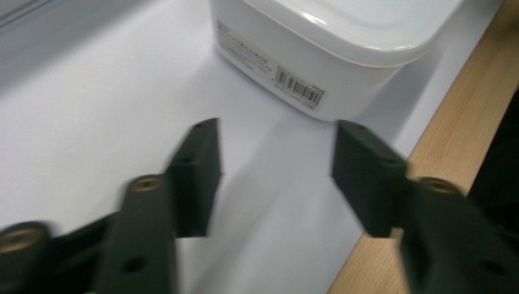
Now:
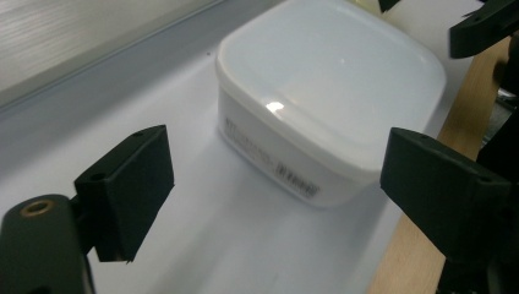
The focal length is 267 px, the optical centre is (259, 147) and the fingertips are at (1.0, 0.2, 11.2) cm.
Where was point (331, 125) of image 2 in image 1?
[335, 4]
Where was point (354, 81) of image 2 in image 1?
out of view
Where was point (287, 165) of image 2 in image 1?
[286, 68]
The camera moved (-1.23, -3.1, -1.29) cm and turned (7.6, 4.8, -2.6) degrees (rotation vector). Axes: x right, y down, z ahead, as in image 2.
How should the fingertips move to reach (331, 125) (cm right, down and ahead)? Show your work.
Same point in image 1: (335, 4)
Lens distortion: small
With the camera's turn undone = (335, 4) rotated by (-7.6, -4.8, 2.6) degrees = (313, 52)
Parallax in y = 52 - 125 = -73 px
Pixels from centre = 52 - 147 = -95 px
Depth = (focal length · move down - pixels from centre · move ahead) / parallax = (267 · (-3.1) - (-95) · (-1.29)) / (-73) = (-827.7 - 122.55) / (-73) = -950.25 / (-73) = 13.0 cm
Right of the camera = (x - centre x) · depth / focal length = (331 - 259) · 13.0 / 267 = 3.5 cm
Down from the camera = (y - centre y) · depth / focal length = (125 - 147) · 13.0 / 267 = -1.1 cm
Offset = (right, down, depth) - fingertips = (3.5, -1.1, 13.0) - (1.0, 0.2, 11.2) = (2.5, -1.3, 1.8) cm
Is that point where the fingertips would close? no
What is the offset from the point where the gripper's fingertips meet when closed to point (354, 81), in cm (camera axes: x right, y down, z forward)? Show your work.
Same point in image 1: out of view, so can't triangulate
Depth ≈ 14.6 cm
Right of the camera = (x - centre x) · depth / focal length = (354 - 259) · 14.6 / 267 = 5.2 cm
Down from the camera = (y - centre y) · depth / focal length = (81 - 147) · 14.6 / 267 = -3.6 cm
Offset = (right, down, depth) - fingertips = (5.2, -3.6, 14.6) - (1.0, 0.2, 11.2) = (4.2, -3.8, 3.4) cm
Is that point where the fingertips would close? no
